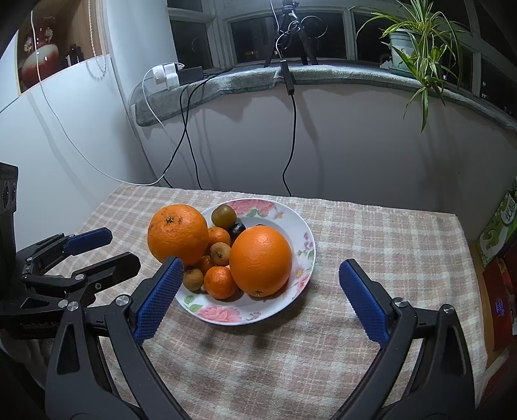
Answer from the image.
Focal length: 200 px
- Is it true or false that the big rough orange at pixel (177, 233) lies on the side of the smoother orange at pixel (260, 260) opposite the left?
- false
- On which side should I place a label so it stays clear of the big rough orange at pixel (177, 233), right or left?
- right
